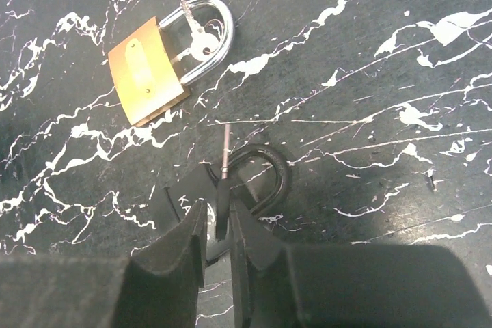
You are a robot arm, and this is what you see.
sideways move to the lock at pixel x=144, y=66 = left: 53 millimetres
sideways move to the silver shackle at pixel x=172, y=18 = left: 32 millimetres
